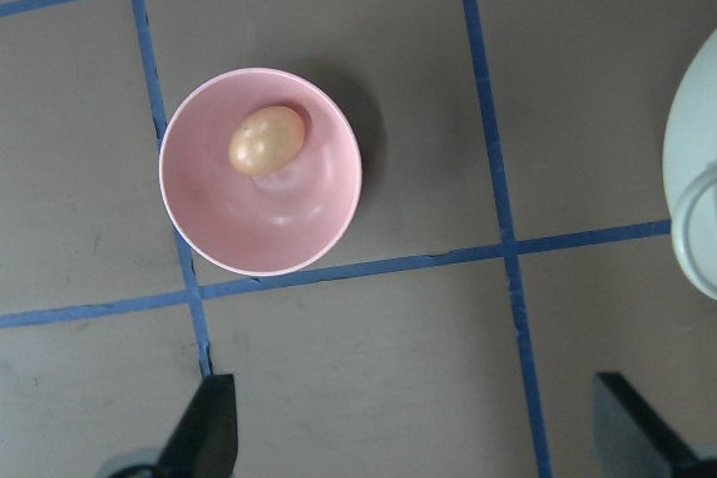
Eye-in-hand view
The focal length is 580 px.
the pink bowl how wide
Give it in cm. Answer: 13.4cm.
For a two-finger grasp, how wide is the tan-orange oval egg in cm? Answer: 5.6cm.
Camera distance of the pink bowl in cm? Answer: 41.8cm.
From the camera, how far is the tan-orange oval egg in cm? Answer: 39.5cm.
